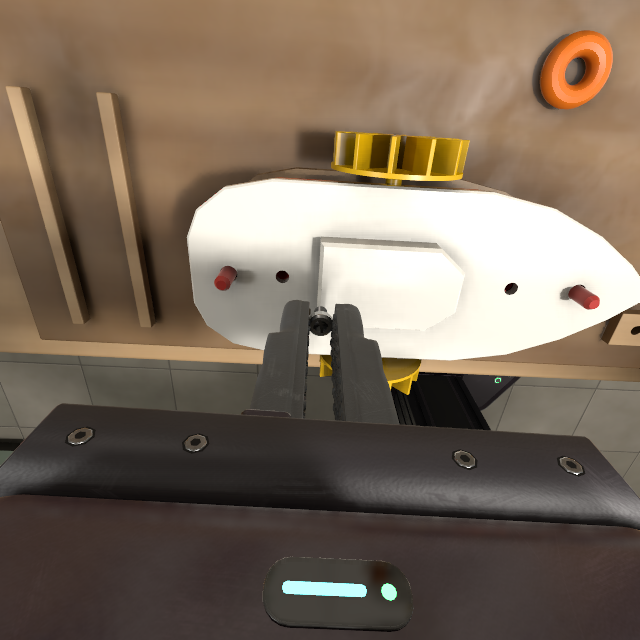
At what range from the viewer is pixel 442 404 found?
33.45 inches

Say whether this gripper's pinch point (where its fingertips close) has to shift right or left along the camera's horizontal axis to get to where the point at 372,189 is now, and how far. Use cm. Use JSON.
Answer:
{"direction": "right", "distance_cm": 2.4}

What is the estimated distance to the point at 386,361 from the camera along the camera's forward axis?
0.735ft

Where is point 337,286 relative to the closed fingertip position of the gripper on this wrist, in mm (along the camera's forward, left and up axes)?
(21, -8, 18)

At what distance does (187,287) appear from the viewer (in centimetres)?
25.3

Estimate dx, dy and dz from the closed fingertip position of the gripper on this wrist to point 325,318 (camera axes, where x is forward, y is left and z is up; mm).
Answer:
(-6, -2, 2)

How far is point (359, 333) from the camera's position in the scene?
0.138 metres

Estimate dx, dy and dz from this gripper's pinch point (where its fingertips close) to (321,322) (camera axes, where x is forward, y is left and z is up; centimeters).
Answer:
(-0.1, 0.0, 0.0)

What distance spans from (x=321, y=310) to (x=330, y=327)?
1.1cm

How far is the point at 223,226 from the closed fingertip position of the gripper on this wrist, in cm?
6.9

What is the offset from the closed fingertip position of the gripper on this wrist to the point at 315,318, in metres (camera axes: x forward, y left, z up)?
(-0.006, 0.002, 0.002)

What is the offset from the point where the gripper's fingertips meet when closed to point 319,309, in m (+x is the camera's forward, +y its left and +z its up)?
(0.004, 0.000, 0.006)

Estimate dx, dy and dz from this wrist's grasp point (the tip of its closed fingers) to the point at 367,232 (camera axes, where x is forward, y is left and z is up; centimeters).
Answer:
(2.0, -2.3, 4.4)

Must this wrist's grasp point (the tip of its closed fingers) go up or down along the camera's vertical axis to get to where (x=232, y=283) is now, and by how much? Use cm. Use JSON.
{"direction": "up", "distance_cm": 2.0}

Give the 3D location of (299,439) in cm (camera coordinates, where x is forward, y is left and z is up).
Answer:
(7.1, 0.4, -2.3)

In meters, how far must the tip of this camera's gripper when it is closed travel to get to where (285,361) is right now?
0.050

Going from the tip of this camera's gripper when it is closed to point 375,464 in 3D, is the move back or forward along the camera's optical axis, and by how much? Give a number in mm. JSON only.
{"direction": "back", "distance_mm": 96}

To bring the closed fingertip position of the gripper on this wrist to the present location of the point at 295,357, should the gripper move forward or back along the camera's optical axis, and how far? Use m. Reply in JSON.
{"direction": "back", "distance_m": 0.045}
